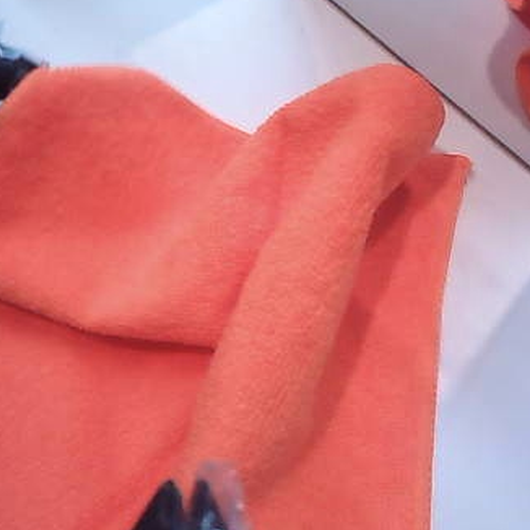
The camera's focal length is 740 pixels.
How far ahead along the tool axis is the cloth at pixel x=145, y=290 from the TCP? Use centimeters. 15.0 centimeters
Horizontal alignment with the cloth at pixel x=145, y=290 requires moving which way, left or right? Left
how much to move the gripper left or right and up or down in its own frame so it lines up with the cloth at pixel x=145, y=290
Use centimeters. 3.5 centimeters to the left / 8.4 centimeters down
